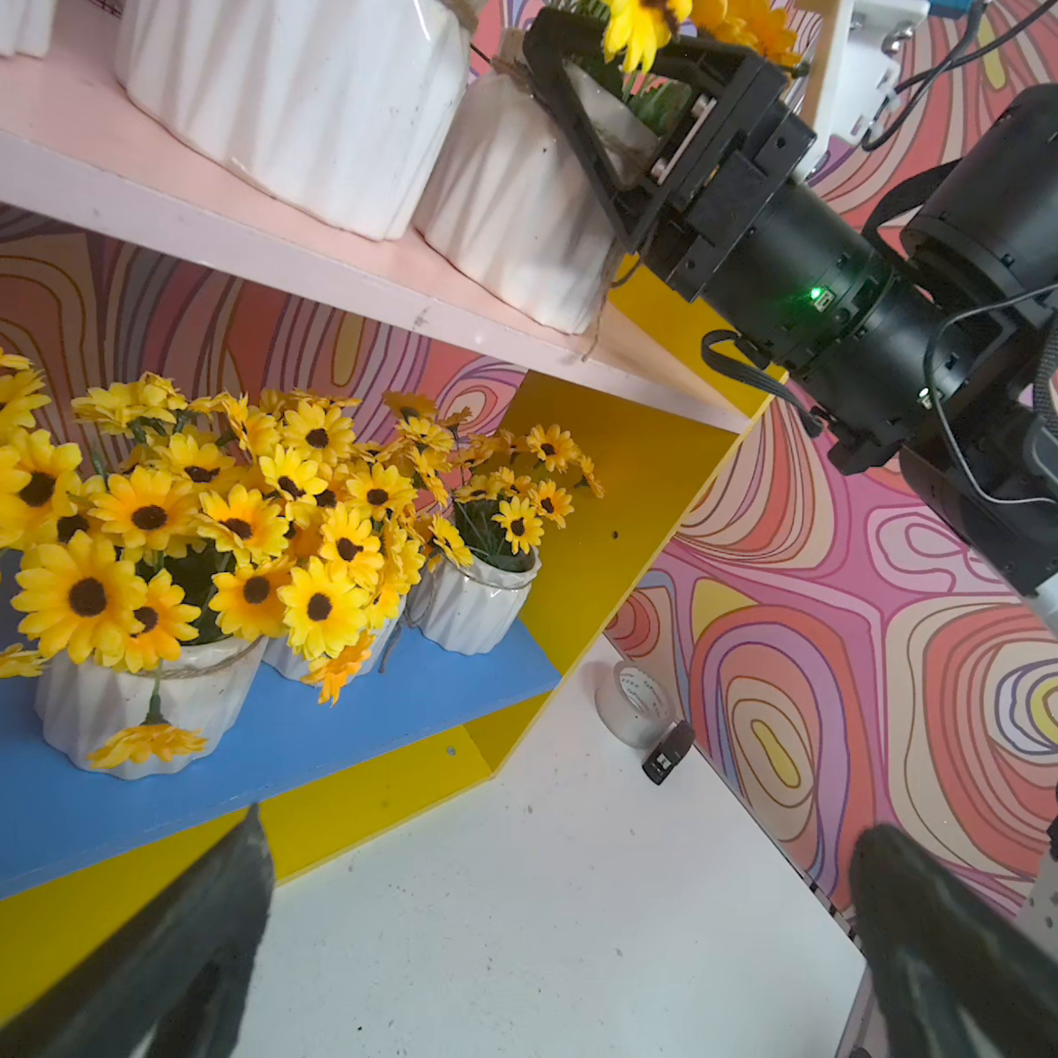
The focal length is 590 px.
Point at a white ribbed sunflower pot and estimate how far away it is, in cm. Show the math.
Position in the image: (316, 93)
Endpoints: (159, 119), (450, 119)
Size in the image = 450 − 159 = 291 px
True size ≈ 8.1 cm
Depth = focal length × true size ÷ size in the image = 590 × 8.1 ÷ 291 = 16.4 cm
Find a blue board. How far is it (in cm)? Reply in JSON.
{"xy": [3, 817], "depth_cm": 24.8}
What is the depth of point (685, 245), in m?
0.224
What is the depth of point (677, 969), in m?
0.532
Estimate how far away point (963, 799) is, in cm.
68.7
